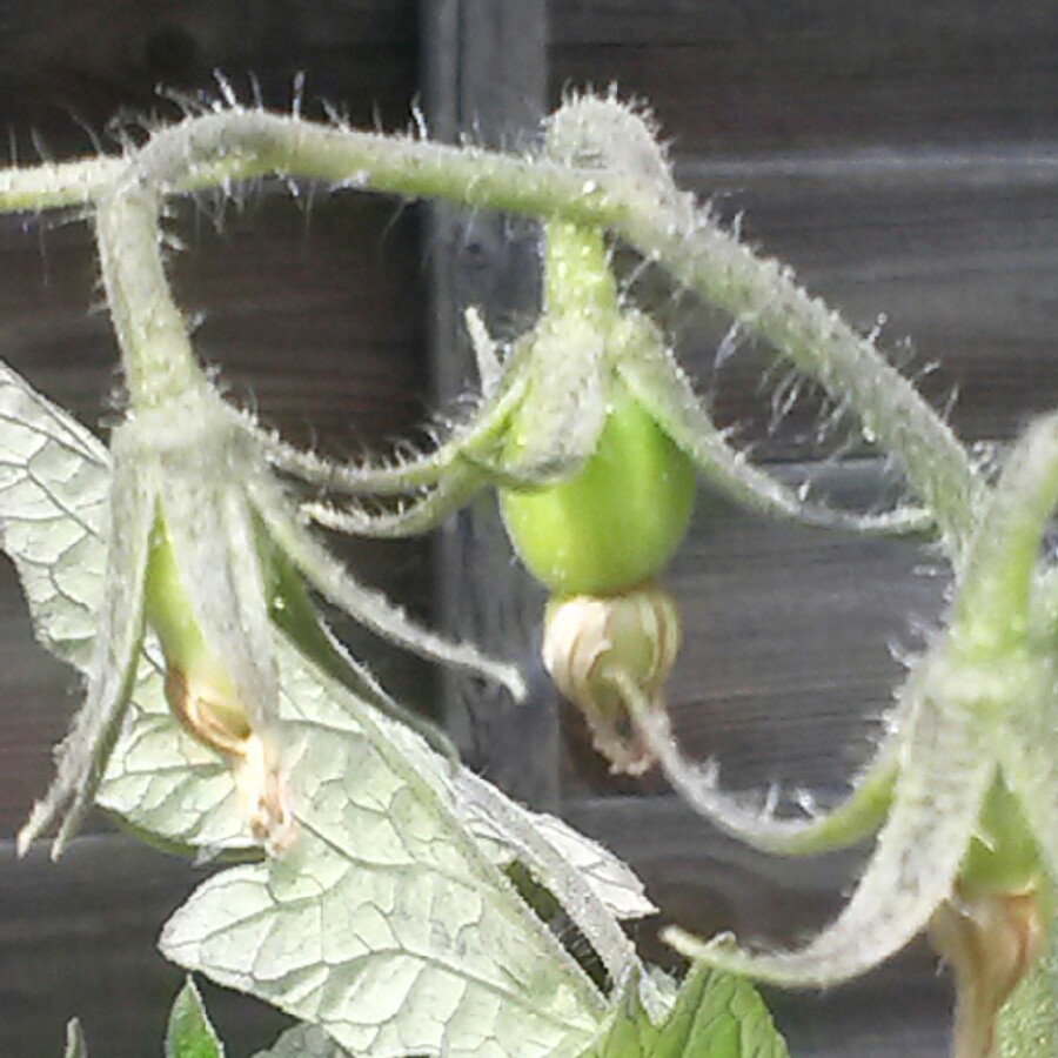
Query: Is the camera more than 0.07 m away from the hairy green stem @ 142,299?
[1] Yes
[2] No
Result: [1]
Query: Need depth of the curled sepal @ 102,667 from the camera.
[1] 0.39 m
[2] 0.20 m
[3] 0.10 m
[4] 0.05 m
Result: [3]
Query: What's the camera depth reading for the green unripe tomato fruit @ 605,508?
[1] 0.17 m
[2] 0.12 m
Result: [2]
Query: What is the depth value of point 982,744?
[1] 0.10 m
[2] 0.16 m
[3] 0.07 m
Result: [1]
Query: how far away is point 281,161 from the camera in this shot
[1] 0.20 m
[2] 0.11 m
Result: [2]
